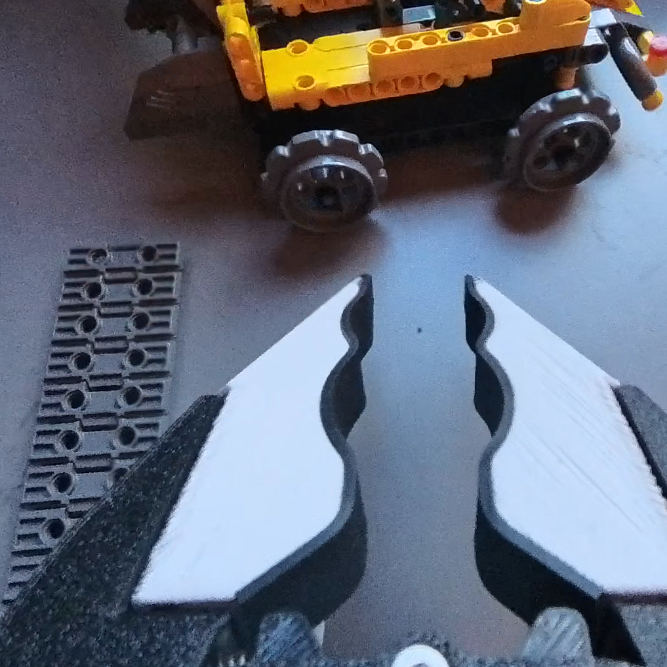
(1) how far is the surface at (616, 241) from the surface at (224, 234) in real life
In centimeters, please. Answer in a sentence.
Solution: The 3D distance between the surface at (224, 234) and the surface at (616, 241) comes to 14.0 cm.
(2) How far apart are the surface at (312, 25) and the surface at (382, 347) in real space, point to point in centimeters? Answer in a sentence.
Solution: The real-world distance between the surface at (312, 25) and the surface at (382, 347) is approximately 11.2 cm.
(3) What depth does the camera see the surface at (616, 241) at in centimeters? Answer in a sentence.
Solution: From the viewpoint of this photo, the surface at (616, 241) is 17.5 cm away.
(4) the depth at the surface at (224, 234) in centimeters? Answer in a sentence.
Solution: Relative to the camera, the surface at (224, 234) sits at a depth of 19.7 cm.
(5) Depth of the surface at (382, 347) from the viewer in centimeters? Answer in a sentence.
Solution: In this image, the depth of the surface at (382, 347) is roughly 17.4 cm.
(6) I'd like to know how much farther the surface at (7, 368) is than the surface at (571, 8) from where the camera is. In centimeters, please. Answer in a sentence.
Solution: The front-to-back separation from the surface at (571, 8) back to the surface at (7, 368) is 3.8 cm.
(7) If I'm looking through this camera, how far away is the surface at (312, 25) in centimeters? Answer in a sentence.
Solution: From the viewpoint of this photo, the surface at (312, 25) is 18.3 cm away.
